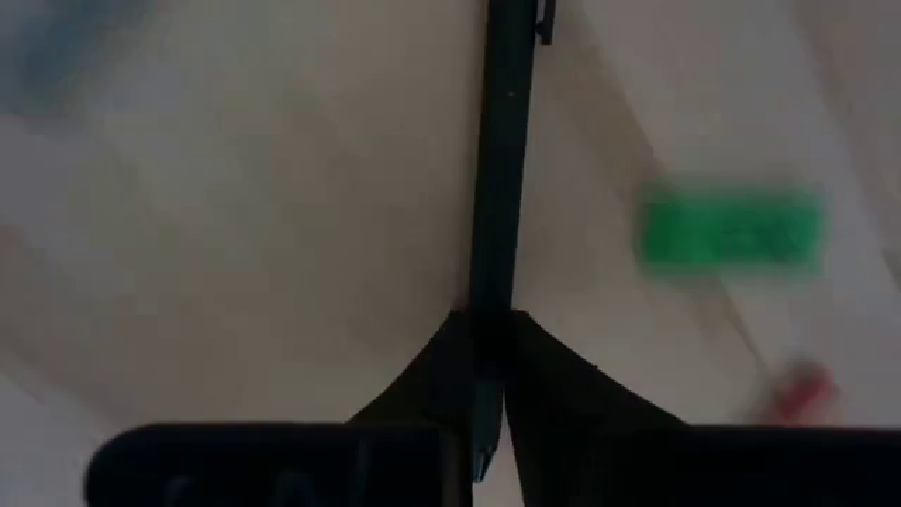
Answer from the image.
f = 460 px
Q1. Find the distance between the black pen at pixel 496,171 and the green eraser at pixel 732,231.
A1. Best guess: 2.5 inches.

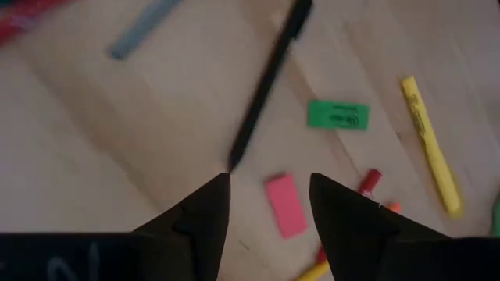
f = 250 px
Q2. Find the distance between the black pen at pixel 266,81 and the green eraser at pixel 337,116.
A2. Best guess: 2.4 inches.

